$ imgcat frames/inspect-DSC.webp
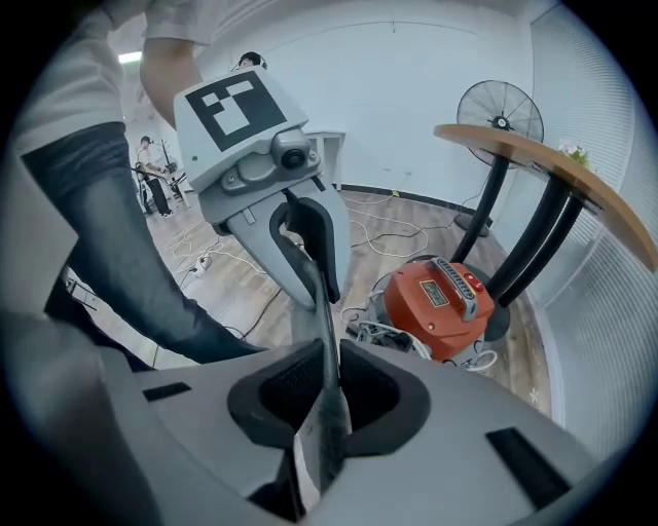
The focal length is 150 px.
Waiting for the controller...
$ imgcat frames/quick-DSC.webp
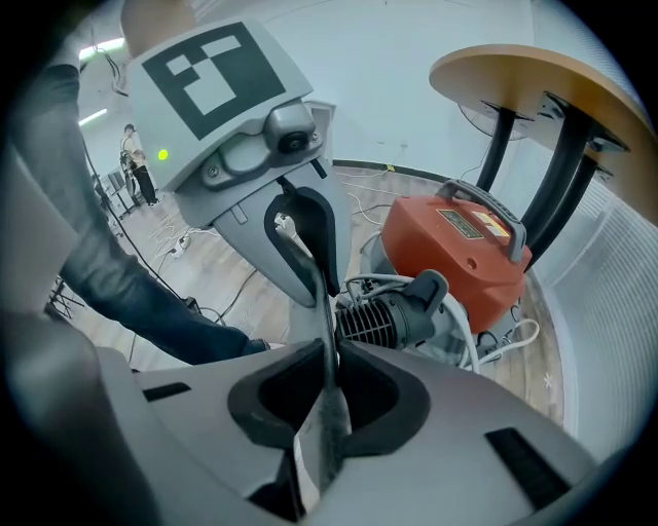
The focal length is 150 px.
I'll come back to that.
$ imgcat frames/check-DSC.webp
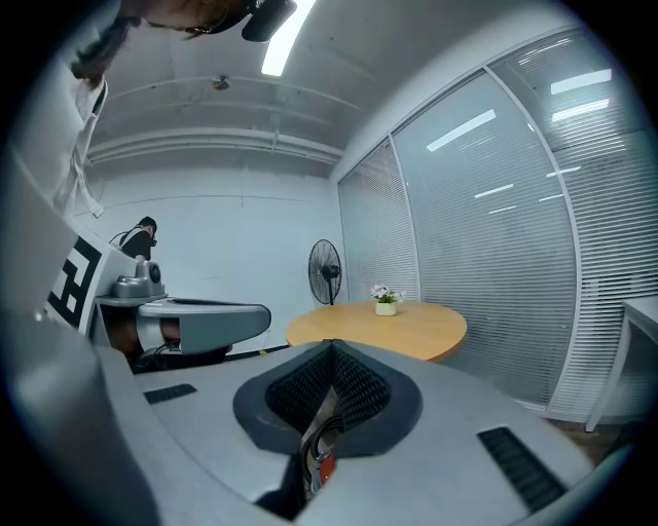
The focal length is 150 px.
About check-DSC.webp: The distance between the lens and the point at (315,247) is 6.2 ft.
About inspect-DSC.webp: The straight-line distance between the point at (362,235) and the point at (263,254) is 3.8 ft.
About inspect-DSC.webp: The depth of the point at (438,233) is 4.0 ft.
